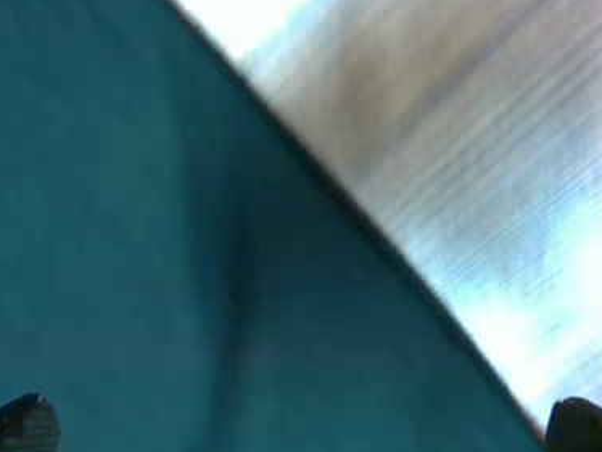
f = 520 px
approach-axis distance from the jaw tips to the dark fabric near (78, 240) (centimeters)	8.6
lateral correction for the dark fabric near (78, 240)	left
